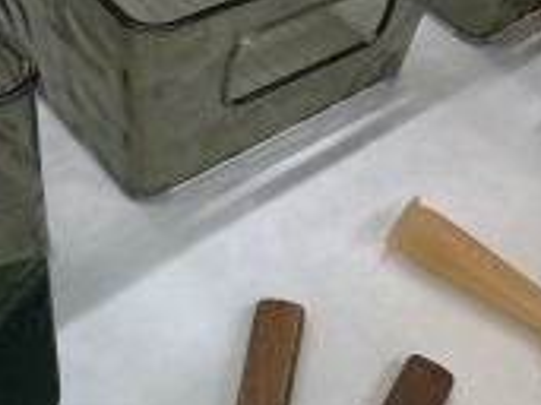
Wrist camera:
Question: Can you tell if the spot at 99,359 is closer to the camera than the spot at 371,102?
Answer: Yes

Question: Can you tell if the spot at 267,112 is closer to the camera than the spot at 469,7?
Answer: Yes

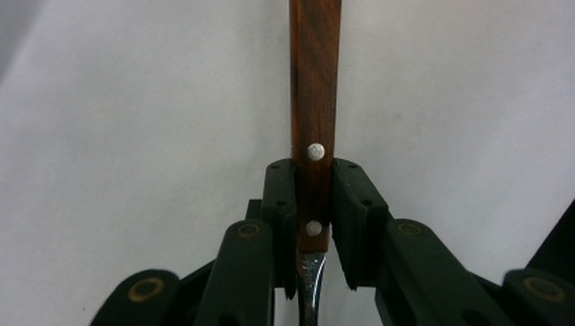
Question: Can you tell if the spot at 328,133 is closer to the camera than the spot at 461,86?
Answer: Yes

